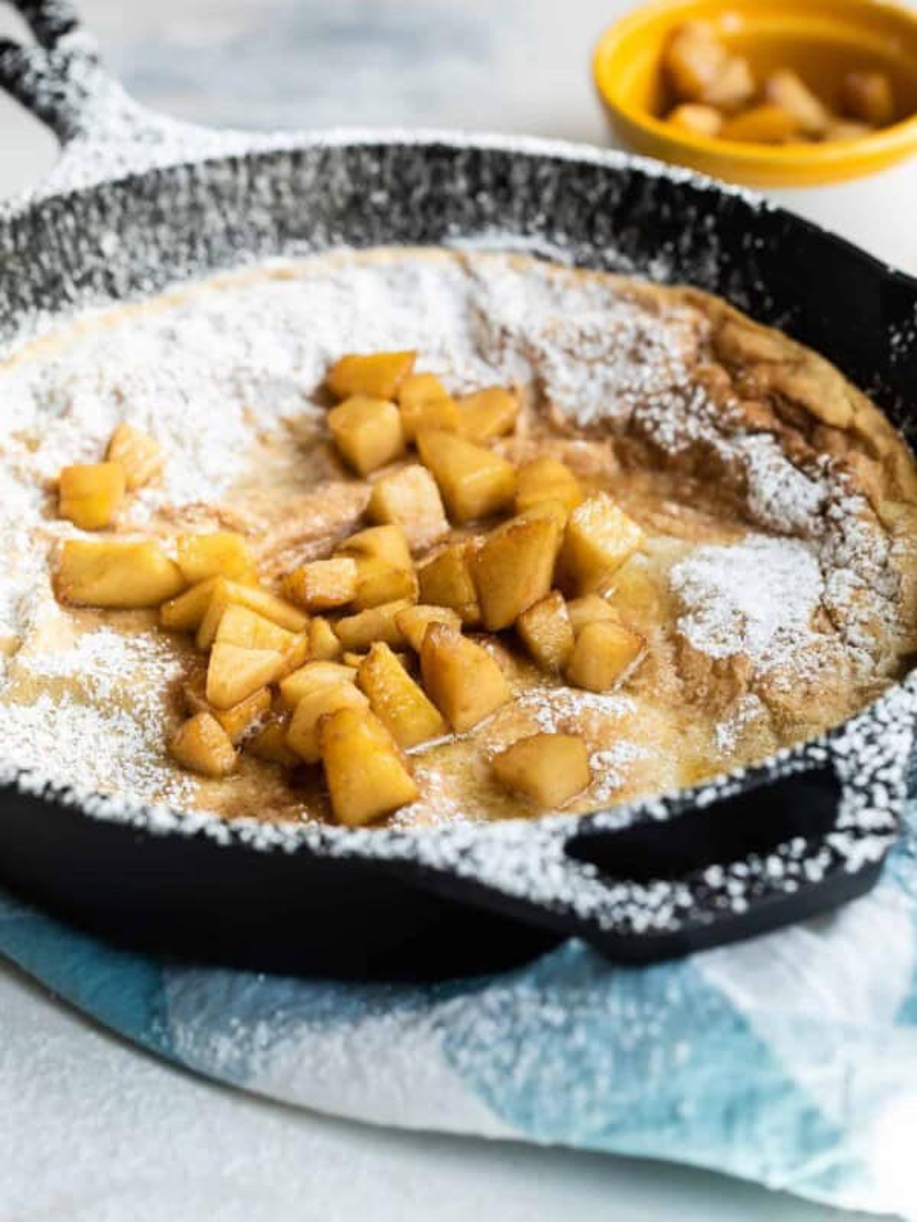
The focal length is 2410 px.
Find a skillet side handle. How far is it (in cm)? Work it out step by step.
Location: (691, 868)
Edges: (430, 886), (893, 836)
Size in the image = sqrt((893 - 430)^2 + (886 - 836)^2) = 466 px
Real size ≈ 9.0 cm
Distance = focal length * real size / size in the image = 2410 * 9.0 / 466 = 46.5 cm
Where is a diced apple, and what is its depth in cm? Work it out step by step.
Location: (116, 575)
Edges: (57, 572), (184, 579)
Size in the image = sqrt((184 - 57)^2 + (579 - 572)^2) = 127 px
Real size ≈ 3.0 cm
Distance = focal length * real size / size in the image = 2410 * 3.0 / 127 = 56.9 cm
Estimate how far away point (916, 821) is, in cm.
51.7
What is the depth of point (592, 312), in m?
0.648
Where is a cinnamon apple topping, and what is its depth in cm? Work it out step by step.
Location: (381, 599)
Edges: (60, 599), (638, 590)
Size in the image = sqrt((638 - 60)^2 + (599 - 590)^2) = 578 px
Real size ≈ 13.6 cm
Distance = focal length * real size / size in the image = 2410 * 13.6 / 578 = 56.7 cm
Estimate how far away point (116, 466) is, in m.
0.608
